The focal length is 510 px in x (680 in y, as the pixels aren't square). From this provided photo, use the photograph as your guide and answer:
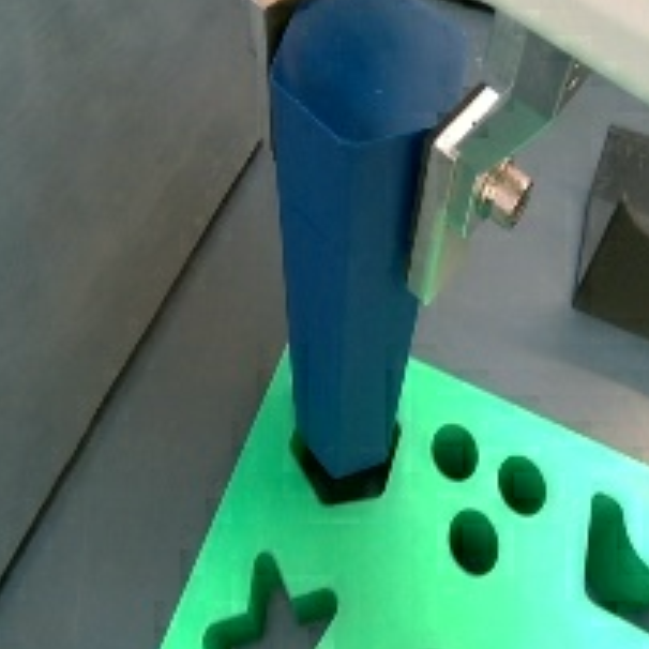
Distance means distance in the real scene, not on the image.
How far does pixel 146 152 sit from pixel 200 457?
0.157 m

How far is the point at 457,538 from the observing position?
24.0cm

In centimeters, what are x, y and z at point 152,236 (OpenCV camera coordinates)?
(-11.5, -4.4, 33.5)

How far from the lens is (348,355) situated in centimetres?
16.1

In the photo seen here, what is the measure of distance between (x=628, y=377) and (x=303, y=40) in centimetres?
27.6

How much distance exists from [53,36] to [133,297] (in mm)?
125

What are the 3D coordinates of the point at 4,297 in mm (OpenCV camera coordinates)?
(-171, -11, 266)

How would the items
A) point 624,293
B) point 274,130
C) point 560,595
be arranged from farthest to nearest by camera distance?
1. point 624,293
2. point 560,595
3. point 274,130

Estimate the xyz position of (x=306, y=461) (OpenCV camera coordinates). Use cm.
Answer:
(-0.8, 4.9, 24.3)

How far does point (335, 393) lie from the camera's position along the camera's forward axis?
6.99 inches

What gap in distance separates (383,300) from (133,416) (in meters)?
0.212

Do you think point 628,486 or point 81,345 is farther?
point 81,345

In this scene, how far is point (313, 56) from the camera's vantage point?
0.123 metres

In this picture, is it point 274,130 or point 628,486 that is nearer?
point 274,130

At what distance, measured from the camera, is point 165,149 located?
34.5cm

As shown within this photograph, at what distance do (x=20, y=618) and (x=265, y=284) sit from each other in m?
0.196

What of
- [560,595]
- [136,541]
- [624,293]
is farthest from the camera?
[624,293]

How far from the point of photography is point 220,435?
300mm

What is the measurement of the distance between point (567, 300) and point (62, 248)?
31.7 centimetres

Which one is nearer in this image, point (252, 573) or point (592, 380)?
point (252, 573)

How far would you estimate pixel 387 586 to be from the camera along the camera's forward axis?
0.215 meters

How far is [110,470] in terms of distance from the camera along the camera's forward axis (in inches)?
11.54

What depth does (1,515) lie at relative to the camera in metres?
0.265
